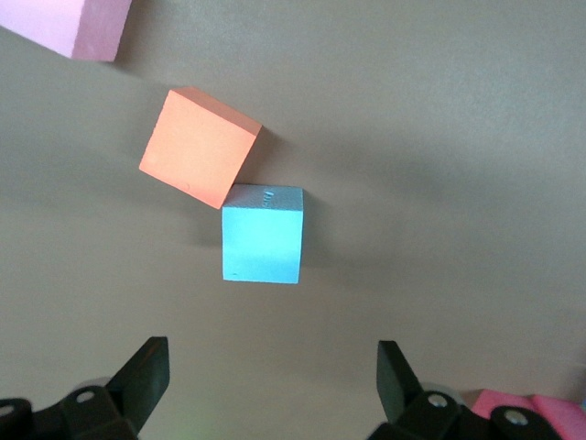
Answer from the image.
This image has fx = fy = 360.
Prompt: depth of the spot at 14,220
Answer in cm. No need to be exact. Tell me briefly.
Response: The spot at 14,220 sits about 32 centimetres away.

Prompt: Quick sanity check: the spot at 314,242 more than 14 centimetres out from the camera?
Response: yes

Prompt: Could you estimate how far the spot at 508,334 is from the camera? Answer in cm. No need to be exact. Tell me briefly.
Response: Looks like 38 centimetres.

Prompt: the spot at 544,353 further from lens than the spot at 439,189
Response: yes

Prompt: How far away from the viewer does the spot at 517,91 sit? Answer in cm. No need to be exact. Tell me briefly.
Response: Roughly 28 centimetres.

Prompt: Next, the distance between the spot at 439,189 and the spot at 517,91. Answer in cm. No need to be exact. Tell me briefly.
Response: I get 10 centimetres.

Prompt: depth of the spot at 432,281
Answer in cm. No need to be exact. Tell me briefly.
Response: Looks like 35 centimetres.

